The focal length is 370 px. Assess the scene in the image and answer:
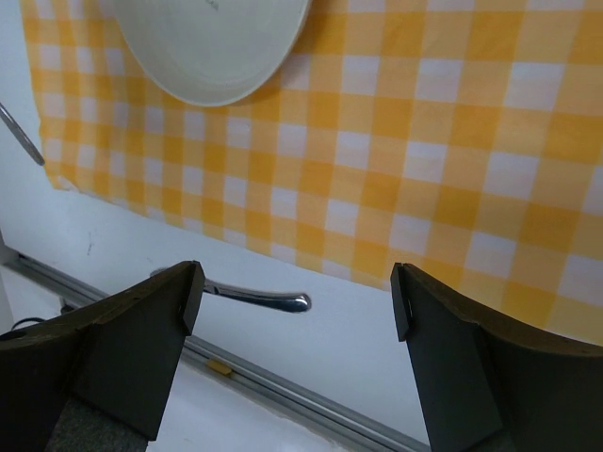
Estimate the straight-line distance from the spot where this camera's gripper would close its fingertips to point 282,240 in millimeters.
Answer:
166

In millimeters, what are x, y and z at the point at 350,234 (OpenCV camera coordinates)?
(31, 8, 279)

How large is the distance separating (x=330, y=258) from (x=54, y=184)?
14.93 inches

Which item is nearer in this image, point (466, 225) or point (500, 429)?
point (500, 429)

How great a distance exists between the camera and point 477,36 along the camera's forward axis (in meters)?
0.209

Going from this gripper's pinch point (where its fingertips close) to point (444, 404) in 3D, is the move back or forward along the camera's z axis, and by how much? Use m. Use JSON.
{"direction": "back", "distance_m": 0.051}

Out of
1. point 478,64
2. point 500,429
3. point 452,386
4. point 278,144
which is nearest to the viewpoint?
point 500,429

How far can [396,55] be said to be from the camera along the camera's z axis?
23.4 cm

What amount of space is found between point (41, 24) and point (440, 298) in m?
0.498

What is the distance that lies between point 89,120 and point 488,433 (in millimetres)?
455

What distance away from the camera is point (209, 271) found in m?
0.395

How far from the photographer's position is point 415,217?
0.252 meters

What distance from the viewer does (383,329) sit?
308mm

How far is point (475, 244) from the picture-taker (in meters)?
0.236

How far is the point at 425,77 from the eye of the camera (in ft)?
0.754

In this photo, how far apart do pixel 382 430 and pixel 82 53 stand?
0.483 meters

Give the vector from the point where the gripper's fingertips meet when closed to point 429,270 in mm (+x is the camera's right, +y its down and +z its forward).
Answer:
(88, 14, 105)

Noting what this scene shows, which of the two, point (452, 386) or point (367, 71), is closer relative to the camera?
point (452, 386)

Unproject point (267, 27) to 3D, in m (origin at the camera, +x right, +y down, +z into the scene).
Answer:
(-0.032, -0.144, 0.270)

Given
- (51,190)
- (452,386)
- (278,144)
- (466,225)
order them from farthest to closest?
(51,190) → (278,144) → (466,225) → (452,386)

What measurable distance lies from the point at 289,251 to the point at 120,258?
0.917 feet

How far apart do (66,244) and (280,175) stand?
0.412 meters

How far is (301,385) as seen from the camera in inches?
15.00

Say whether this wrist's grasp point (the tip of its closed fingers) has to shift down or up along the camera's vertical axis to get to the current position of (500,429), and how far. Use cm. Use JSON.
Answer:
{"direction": "down", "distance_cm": 2.1}

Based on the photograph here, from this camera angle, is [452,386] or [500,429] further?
[452,386]

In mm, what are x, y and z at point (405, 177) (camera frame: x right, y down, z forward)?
(65, -31, 252)

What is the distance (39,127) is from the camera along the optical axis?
475mm
